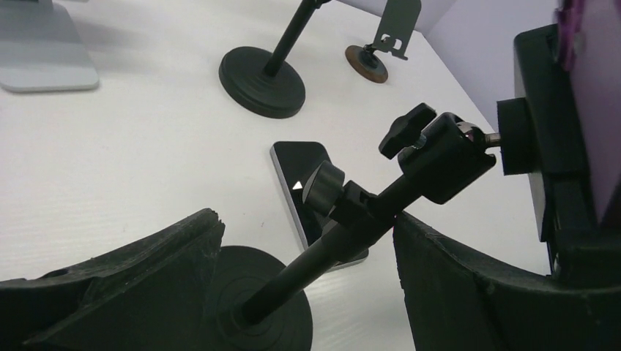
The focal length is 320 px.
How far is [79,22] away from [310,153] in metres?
0.27

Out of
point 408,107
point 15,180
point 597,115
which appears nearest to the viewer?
point 597,115

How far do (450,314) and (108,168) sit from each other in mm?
265

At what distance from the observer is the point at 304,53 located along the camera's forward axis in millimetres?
500

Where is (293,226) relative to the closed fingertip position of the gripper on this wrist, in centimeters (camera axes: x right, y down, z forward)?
(-1.6, 2.9, 15.9)

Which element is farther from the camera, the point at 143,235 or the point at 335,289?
the point at 335,289

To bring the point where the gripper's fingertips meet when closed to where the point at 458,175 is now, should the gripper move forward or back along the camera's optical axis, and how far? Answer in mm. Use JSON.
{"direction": "back", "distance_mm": 28}

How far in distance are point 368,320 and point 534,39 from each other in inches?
10.07

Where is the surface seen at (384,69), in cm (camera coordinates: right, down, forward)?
(13.0, -20.5, 59.3)

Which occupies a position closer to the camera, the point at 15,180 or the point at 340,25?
the point at 15,180

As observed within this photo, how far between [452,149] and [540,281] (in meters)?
0.06

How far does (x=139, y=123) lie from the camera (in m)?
0.29

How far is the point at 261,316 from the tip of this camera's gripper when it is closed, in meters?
0.11

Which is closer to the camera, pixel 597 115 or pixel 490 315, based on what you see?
pixel 490 315

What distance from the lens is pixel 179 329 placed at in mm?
105

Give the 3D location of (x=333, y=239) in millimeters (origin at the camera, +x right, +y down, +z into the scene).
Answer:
(9, 30, 159)

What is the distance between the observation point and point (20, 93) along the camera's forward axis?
9.82 inches

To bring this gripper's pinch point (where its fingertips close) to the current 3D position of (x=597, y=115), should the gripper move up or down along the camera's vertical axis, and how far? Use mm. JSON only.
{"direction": "up", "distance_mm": 34}

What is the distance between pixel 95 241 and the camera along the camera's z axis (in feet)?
0.72

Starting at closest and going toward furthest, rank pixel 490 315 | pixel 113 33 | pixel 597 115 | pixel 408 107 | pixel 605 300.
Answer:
pixel 605 300 < pixel 490 315 < pixel 597 115 < pixel 113 33 < pixel 408 107

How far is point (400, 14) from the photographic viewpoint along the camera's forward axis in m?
0.51

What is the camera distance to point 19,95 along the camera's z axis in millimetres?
248

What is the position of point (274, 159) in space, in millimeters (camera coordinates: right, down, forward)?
(-43, -21, 339)

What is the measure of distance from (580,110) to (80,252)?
27.4 cm

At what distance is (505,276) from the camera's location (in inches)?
2.75

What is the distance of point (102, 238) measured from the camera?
0.22 meters

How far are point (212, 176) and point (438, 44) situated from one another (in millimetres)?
831
